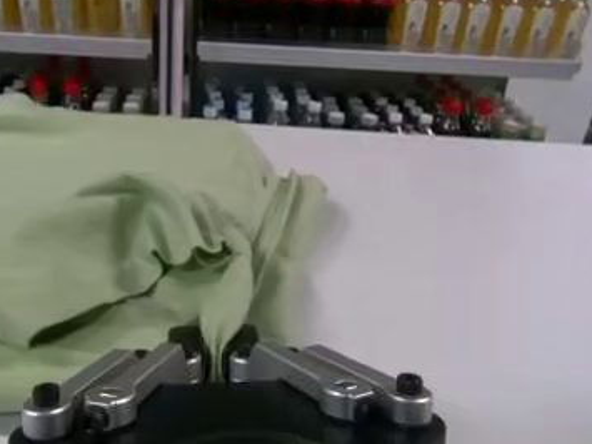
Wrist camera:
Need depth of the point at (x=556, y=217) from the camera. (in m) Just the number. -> 0.380
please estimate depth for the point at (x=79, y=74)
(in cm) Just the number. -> 130.4
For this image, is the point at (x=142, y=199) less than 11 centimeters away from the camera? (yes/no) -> No.
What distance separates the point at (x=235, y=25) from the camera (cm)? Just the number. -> 122.4
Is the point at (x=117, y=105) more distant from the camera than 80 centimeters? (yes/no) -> Yes.
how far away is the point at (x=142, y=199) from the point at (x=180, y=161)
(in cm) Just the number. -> 11.2
